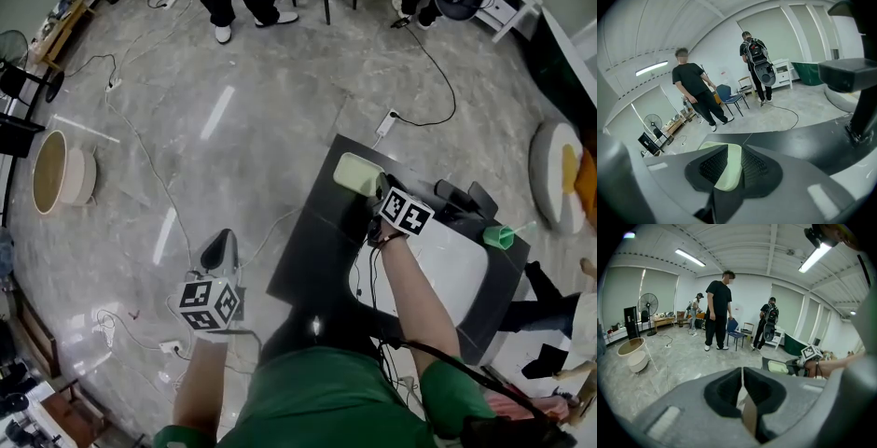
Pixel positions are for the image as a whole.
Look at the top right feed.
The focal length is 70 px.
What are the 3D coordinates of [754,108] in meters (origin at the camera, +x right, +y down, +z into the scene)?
(0.419, -0.082, 1.652)

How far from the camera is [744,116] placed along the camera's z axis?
1.58m

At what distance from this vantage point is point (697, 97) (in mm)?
1149

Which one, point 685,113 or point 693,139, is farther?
point 685,113

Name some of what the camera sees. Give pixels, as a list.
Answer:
- soap dish (725, 175)

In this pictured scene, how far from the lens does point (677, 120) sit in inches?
108.15

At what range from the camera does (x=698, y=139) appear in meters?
1.56

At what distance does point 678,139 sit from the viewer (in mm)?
1992

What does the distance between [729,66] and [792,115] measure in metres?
2.31

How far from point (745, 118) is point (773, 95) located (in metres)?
1.00

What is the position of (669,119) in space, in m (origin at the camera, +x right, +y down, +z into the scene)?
(-3.419, 0.387, 2.696)

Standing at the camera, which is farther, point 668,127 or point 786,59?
point 668,127

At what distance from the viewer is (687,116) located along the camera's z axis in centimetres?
317.4

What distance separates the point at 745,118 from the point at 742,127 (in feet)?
0.82

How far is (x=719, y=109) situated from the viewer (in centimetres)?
144.1

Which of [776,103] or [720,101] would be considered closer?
[776,103]

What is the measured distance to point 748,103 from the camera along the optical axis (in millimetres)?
1978

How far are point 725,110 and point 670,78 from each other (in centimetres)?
365.5
